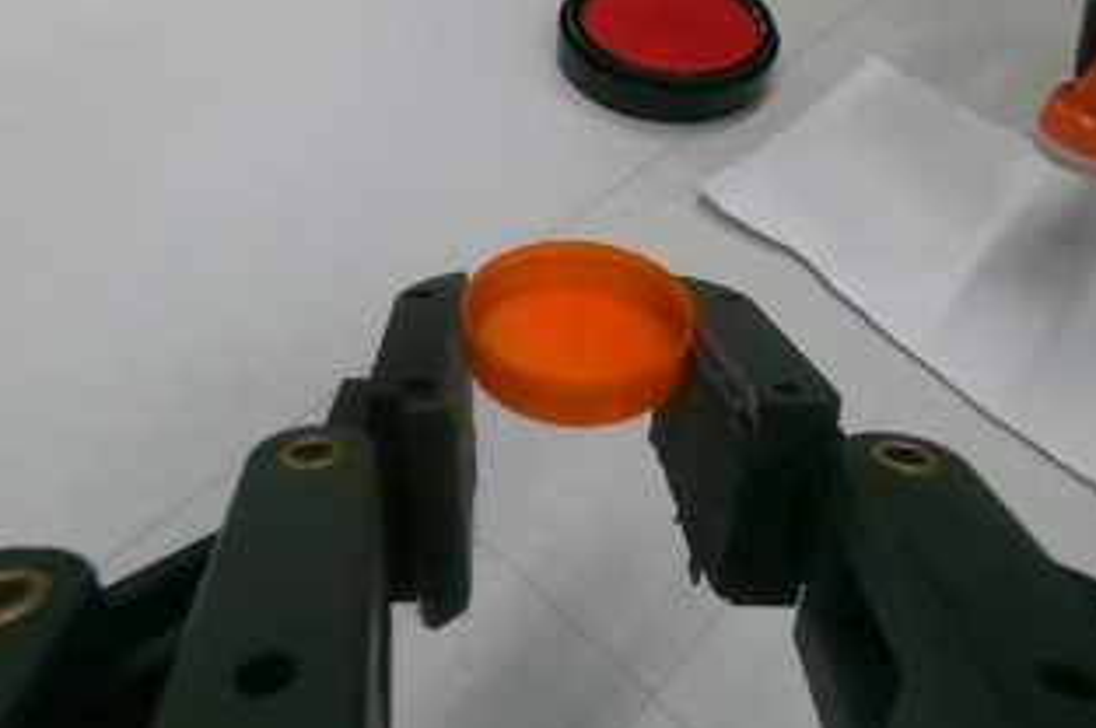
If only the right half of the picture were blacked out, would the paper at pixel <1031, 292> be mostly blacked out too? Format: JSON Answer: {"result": "yes"}
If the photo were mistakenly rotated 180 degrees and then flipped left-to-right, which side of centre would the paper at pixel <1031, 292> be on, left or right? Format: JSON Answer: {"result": "right"}
